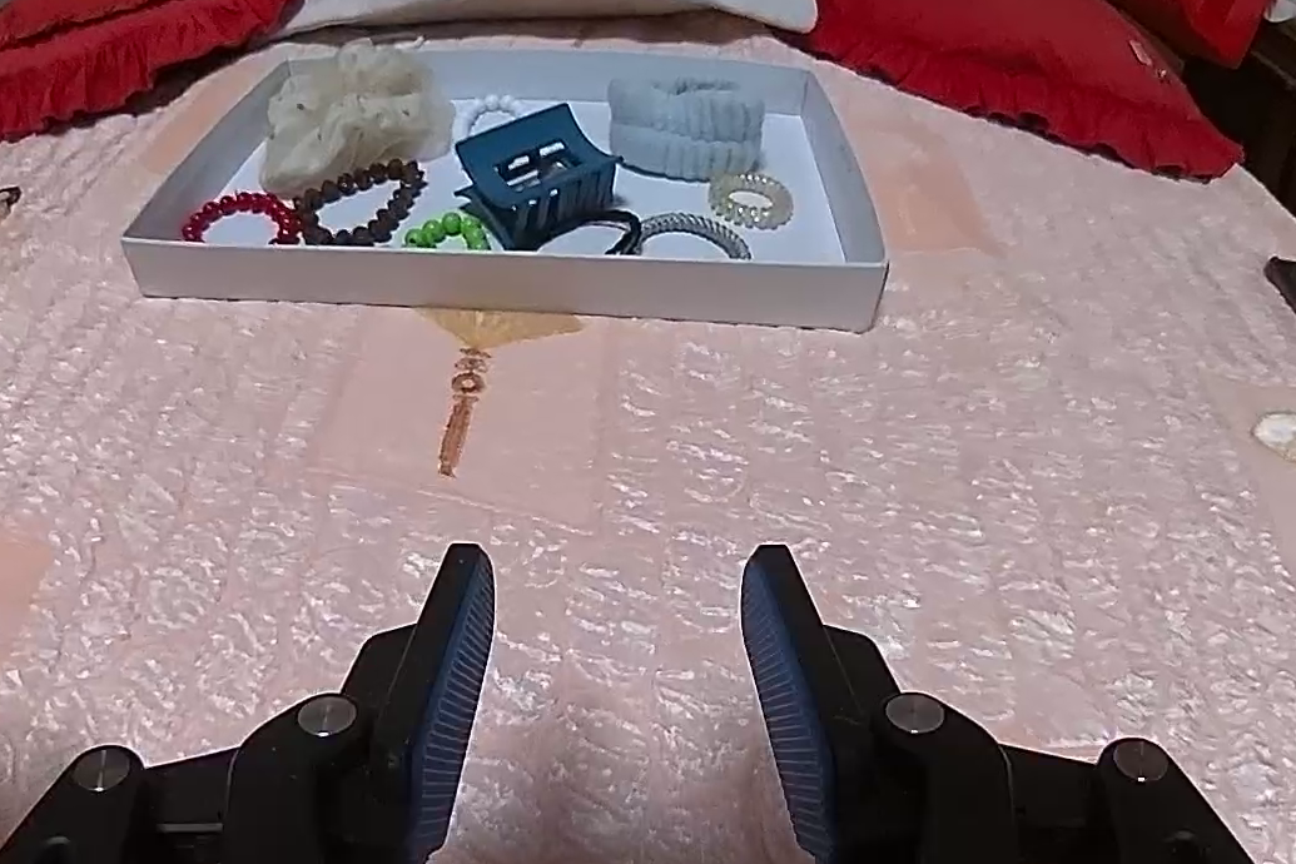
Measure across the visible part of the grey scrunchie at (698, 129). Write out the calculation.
Physical span ≈ 7.7 cm
Edges: (610, 129), (761, 129)
Apparent span = 761 - 610 = 151 px
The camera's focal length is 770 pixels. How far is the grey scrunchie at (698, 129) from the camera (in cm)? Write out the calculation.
Distance from the camera = focal length * physical span / apparent span = 770 * 7.7 / 151 = 39.3 cm
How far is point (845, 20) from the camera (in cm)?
52.8
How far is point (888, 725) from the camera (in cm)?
7.4
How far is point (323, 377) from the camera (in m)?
0.284
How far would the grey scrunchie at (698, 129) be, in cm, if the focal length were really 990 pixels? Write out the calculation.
Distance from the camera = focal length * physical span / apparent span = 990 * 7.7 / 151 = 50.5 cm
